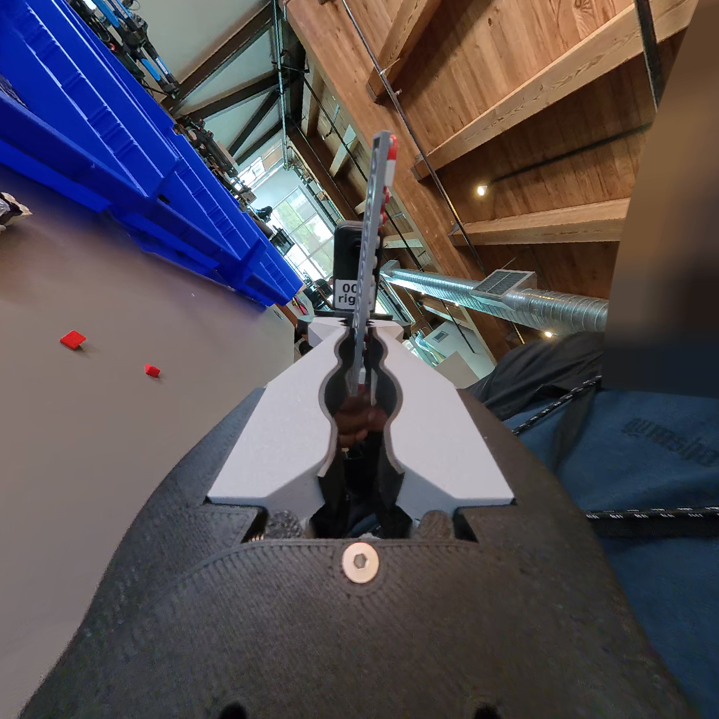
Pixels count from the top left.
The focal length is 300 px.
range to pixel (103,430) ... 6.3in
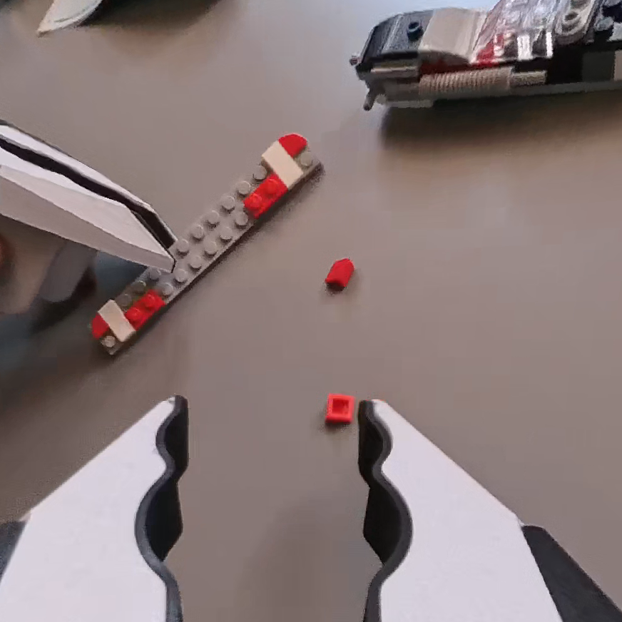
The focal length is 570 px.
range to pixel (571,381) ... 6.0in
